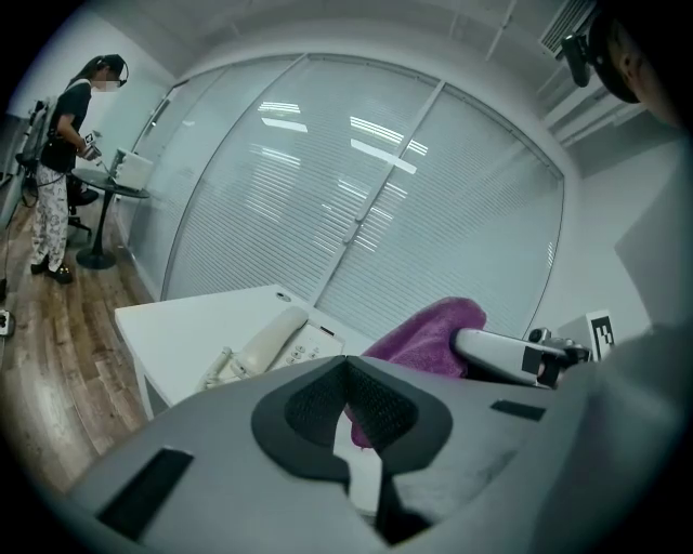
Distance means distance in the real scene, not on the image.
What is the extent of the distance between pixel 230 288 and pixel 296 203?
1.854ft

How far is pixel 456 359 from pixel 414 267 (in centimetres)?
62.2

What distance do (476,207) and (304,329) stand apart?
91.1 cm

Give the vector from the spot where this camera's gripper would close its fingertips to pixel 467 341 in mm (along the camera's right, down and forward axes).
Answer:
(89, -1, 0)

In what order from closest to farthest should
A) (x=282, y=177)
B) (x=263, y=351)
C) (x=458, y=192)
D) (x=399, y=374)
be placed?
1. (x=399, y=374)
2. (x=263, y=351)
3. (x=458, y=192)
4. (x=282, y=177)

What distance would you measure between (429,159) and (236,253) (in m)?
1.092

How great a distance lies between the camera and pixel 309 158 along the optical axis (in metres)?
0.710

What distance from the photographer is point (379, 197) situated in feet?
2.275

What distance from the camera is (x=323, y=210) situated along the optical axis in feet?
2.329

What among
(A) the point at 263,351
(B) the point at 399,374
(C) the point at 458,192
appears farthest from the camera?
(C) the point at 458,192

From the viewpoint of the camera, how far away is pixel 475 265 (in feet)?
2.149

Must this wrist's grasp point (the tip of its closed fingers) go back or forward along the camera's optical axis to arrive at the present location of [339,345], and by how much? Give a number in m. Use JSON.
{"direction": "forward", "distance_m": 0.260}

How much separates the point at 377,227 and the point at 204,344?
69.9cm

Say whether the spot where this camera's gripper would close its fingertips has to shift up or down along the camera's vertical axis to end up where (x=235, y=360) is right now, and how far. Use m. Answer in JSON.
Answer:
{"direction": "down", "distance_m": 0.082}

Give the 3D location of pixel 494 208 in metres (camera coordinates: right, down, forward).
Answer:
(0.749, -0.349, 0.632)

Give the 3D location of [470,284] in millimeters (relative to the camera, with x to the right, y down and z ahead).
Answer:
(576, 35, 661)

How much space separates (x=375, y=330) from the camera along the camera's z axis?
712 mm

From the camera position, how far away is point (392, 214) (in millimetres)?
691

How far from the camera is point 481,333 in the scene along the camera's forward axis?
104 millimetres

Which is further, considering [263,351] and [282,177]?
[282,177]

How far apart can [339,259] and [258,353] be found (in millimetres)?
514

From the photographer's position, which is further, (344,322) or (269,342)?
(344,322)

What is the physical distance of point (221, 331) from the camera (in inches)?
10.86

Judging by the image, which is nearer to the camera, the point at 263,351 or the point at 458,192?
the point at 263,351

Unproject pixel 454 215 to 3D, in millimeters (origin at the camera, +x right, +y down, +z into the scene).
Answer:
(499, -284, 660)

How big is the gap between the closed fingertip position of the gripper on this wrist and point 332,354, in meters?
0.256

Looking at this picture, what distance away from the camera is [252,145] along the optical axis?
74.0cm
